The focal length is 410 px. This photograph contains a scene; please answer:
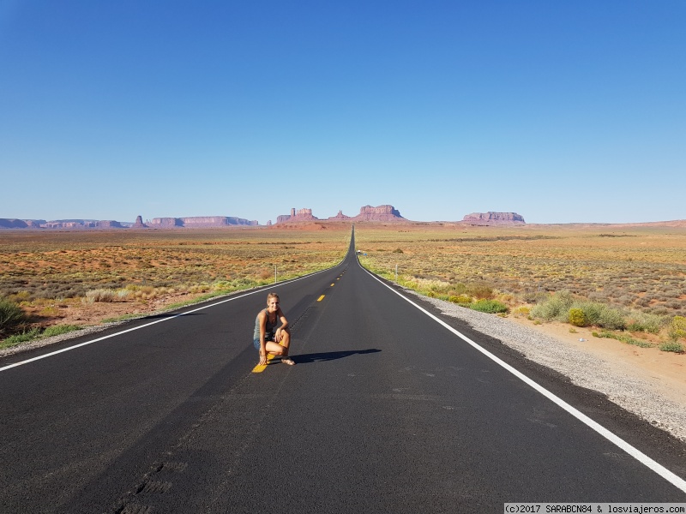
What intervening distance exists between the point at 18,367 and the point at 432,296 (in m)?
15.8

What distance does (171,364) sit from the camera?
6.80 m

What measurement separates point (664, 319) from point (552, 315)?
4.42 meters

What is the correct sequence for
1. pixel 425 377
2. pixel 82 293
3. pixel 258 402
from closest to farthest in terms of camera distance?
pixel 258 402
pixel 425 377
pixel 82 293

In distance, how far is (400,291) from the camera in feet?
69.6

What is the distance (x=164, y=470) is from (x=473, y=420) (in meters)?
3.16

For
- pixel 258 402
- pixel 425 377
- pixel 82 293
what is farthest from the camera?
pixel 82 293

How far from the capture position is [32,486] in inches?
125

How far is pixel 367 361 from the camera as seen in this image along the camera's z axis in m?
7.18

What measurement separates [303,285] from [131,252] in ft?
187

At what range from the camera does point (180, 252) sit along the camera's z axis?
7625cm

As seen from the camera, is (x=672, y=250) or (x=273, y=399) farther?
(x=672, y=250)

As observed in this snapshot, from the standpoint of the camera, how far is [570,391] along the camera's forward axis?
5688 mm

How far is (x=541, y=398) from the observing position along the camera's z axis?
211 inches

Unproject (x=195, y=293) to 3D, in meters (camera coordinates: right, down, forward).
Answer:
(-7.84, 1.94, 22.12)

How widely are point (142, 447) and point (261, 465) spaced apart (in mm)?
1182

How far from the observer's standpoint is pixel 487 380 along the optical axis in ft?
20.2

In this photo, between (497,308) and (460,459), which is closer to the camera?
(460,459)

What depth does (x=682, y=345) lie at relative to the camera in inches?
381

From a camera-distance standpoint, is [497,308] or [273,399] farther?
[497,308]

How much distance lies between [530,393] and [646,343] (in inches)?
255

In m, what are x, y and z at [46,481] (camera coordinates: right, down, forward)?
(-2.31, 1.76, 3.24)

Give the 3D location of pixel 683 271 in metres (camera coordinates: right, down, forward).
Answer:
(31.65, 1.39, 38.53)
